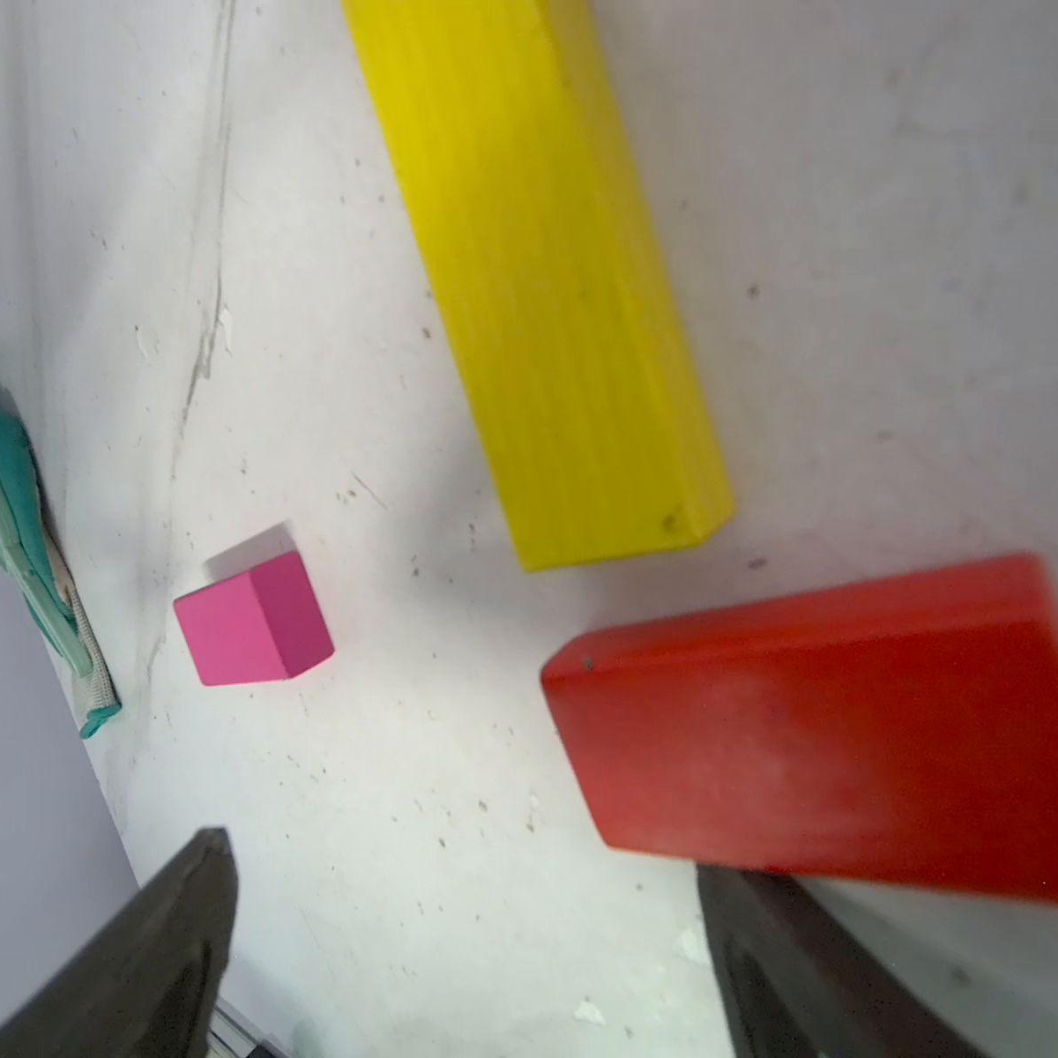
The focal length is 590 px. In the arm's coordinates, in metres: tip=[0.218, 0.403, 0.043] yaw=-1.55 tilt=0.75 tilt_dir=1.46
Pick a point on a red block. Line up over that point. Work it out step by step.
Red block: pixel (847, 725)
Where the gripper would land: (565, 759)
Offset right in the picture: about 0.042 m
Offset up in the picture: about 0.039 m
Picture right, in the arm's axes = (cos(yaw), sin(yaw)) = (cos(-1.55), sin(-1.55)) = (0.021, -1.000)
Picture up, in the arm's axes = (-sin(yaw), cos(yaw)) = (1.000, 0.021)
Move = offset right * picture right + offset up * picture up = 0.042 * (0.021, -1.000) + 0.039 * (1.000, 0.021) = (0.040, -0.041) m
Target = tip + move = (0.218, 0.403) + (0.040, -0.041) = (0.258, 0.362) m
Length of the move = sqrt(0.040^2 + (-0.041)^2) = 0.057 m
Lined up already (within 0.02 m)? 0.057 >= 0.02, so no
